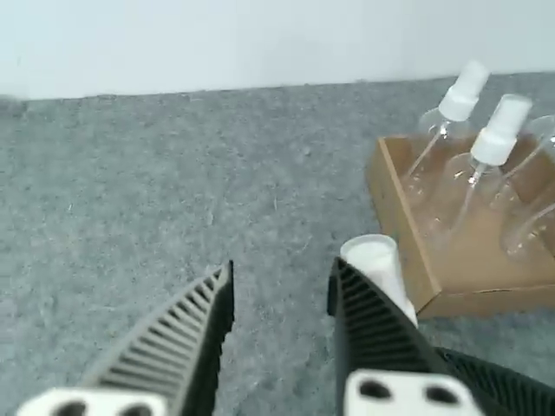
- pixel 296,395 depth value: 250 millimeters.
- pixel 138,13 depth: 362 millimeters.
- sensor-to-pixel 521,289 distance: 253 millimeters.
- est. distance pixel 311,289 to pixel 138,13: 295 millimeters.
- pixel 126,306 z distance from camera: 276 millimeters.
